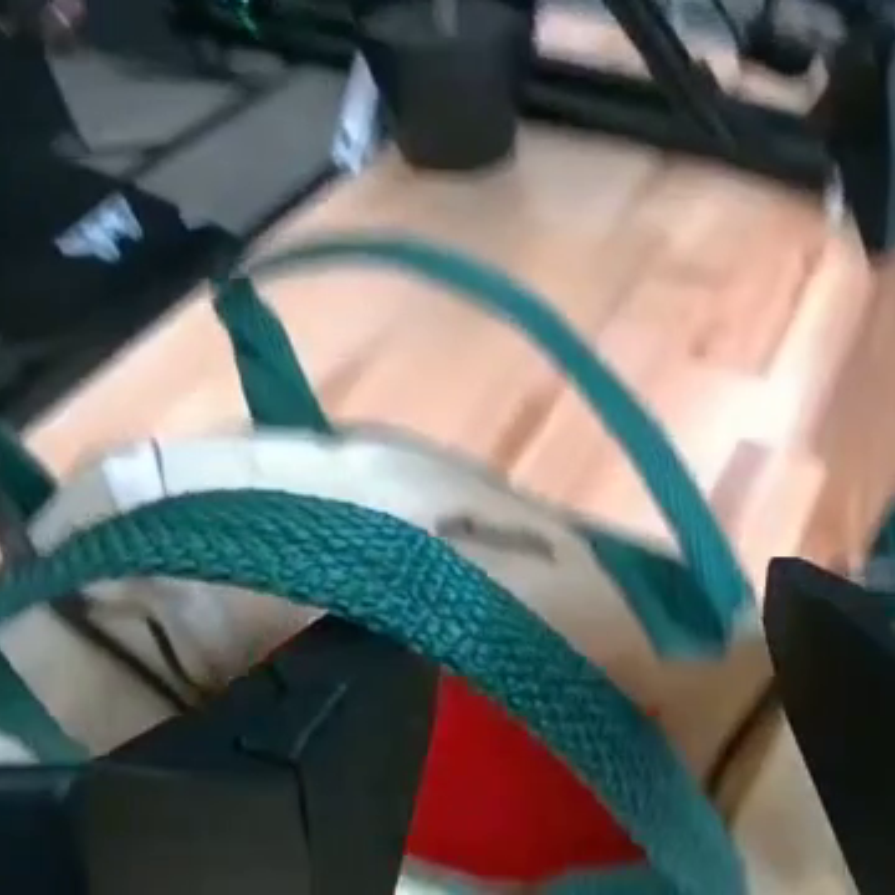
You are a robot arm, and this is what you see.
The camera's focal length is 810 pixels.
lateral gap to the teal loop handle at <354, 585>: Left by 1.3 in.
